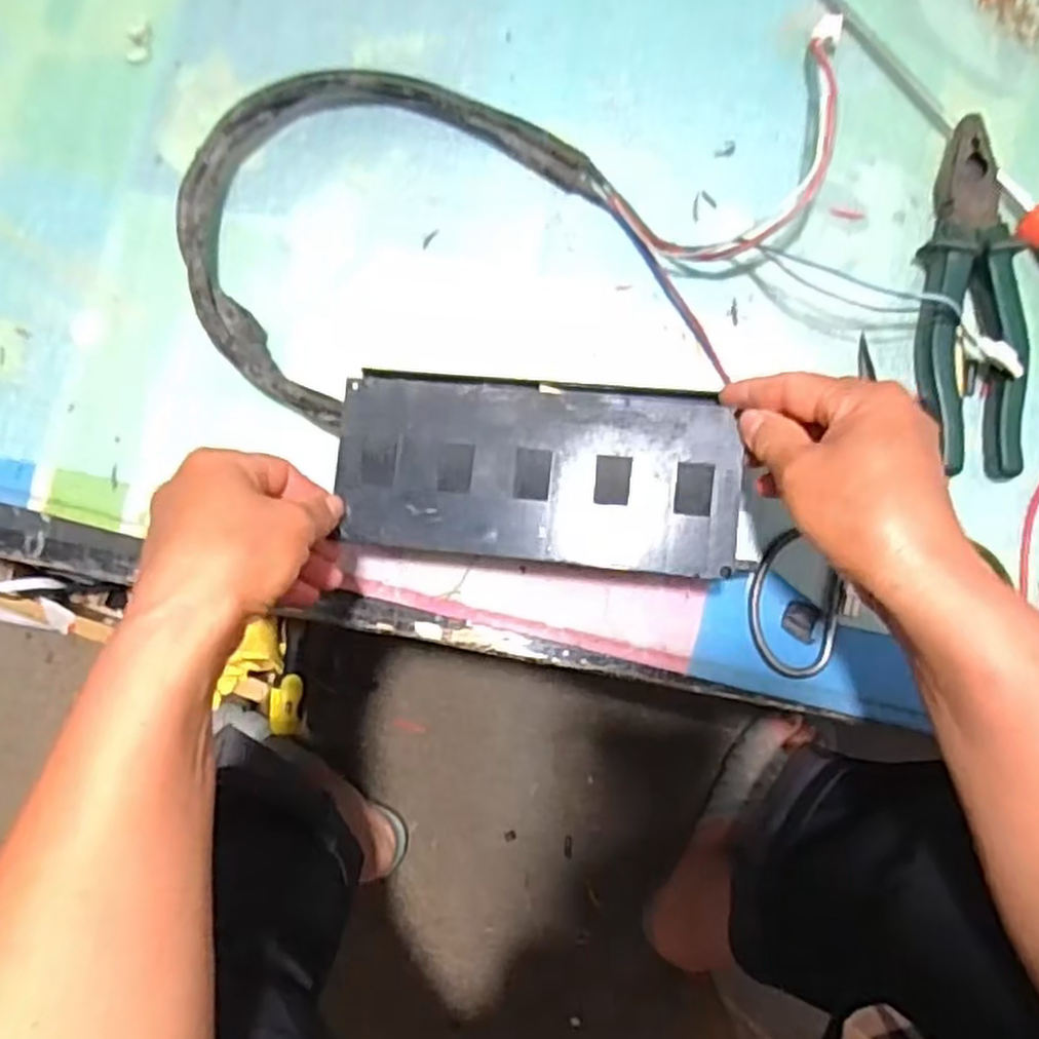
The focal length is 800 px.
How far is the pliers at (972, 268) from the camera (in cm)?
43.9
